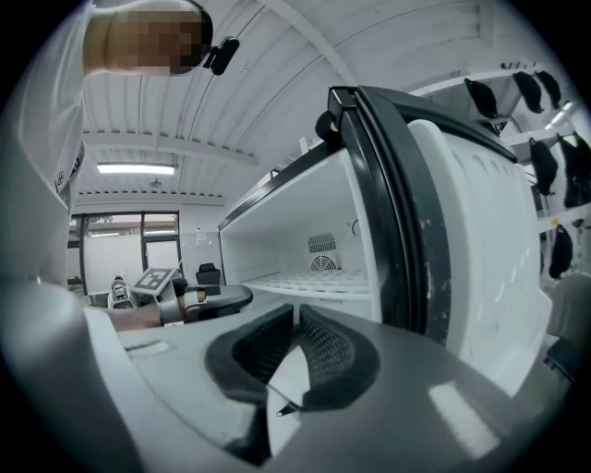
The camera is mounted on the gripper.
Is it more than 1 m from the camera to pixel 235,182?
Yes.
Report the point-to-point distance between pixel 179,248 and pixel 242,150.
2.73 m.
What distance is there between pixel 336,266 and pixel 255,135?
2.31 m.
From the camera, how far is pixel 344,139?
0.08 m.
